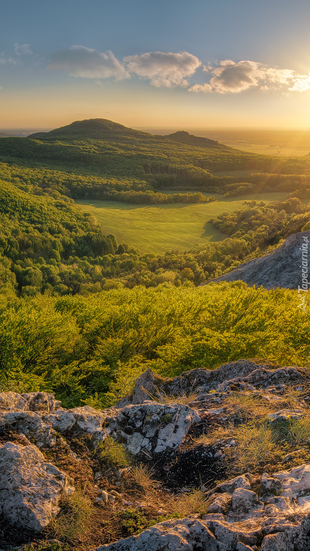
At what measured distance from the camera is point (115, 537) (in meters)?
5.29

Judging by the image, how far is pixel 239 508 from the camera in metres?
5.49

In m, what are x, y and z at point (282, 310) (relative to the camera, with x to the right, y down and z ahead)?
(9.59, 2.63, 21.55)

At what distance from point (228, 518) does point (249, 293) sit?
18422 mm

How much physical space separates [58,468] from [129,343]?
18466 millimetres

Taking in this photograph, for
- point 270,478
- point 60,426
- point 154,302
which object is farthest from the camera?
point 154,302

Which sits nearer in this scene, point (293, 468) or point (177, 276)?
point (293, 468)

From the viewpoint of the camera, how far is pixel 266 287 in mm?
41812

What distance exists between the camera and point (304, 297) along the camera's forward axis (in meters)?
24.2

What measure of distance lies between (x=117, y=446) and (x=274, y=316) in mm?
16834

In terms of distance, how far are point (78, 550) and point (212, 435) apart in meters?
3.98

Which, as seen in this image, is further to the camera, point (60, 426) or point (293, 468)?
point (60, 426)

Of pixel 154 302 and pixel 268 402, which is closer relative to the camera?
pixel 268 402

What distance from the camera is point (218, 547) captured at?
15.5ft

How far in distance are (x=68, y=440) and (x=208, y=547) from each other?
4033 millimetres

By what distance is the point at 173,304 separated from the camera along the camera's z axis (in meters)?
27.8

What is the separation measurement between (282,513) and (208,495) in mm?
1648

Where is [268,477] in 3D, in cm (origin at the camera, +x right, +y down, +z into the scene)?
(235, 418, 596)

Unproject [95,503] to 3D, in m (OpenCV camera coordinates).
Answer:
(-1.24, 4.76, 5.99)

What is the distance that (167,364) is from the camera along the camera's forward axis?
789 inches

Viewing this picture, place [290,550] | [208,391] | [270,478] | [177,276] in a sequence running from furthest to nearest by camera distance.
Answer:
[177,276] → [208,391] → [270,478] → [290,550]

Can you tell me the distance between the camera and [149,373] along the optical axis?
12602mm

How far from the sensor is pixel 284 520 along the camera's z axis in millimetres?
4691
